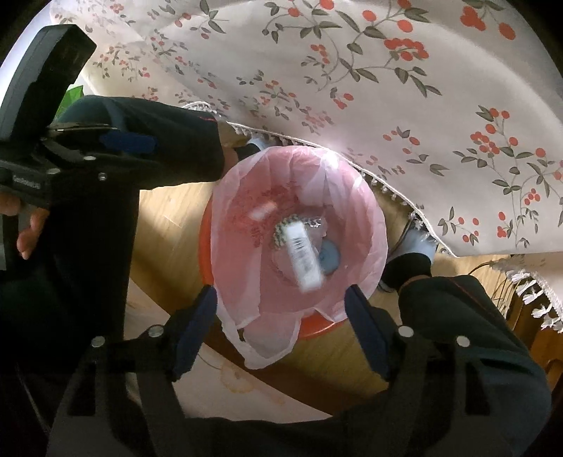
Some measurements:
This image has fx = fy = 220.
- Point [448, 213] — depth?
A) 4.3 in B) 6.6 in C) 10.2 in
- C) 10.2 in
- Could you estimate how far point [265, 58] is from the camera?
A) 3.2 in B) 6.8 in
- B) 6.8 in
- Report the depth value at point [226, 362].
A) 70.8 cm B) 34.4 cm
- B) 34.4 cm
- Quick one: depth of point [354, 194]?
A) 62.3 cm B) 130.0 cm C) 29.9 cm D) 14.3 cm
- C) 29.9 cm
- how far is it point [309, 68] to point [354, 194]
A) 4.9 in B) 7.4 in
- B) 7.4 in
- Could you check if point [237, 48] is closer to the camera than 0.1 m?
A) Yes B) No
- B) No
